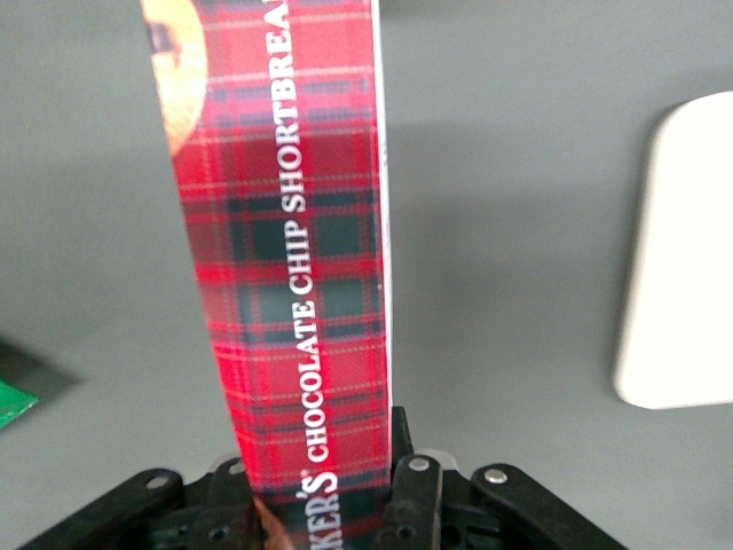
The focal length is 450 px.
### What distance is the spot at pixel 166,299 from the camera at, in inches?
11.7

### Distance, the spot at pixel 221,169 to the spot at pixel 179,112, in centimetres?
1.0

